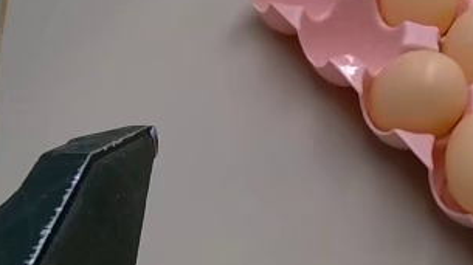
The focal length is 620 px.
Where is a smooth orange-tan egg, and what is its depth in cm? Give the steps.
Position in the image: (417, 95)
Endpoints: (369, 86), (468, 97)
Size in the image = sqrt((468 - 369)^2 + (97 - 86)^2) = 100 px
Real size ≈ 4.2 cm
Depth = focal length * real size / size in the image = 620 * 4.2 / 100 = 26.0 cm
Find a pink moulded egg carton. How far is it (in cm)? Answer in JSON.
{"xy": [346, 41], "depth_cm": 30.6}
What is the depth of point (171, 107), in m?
0.279
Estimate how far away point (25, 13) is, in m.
0.304
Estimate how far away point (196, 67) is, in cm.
29.8
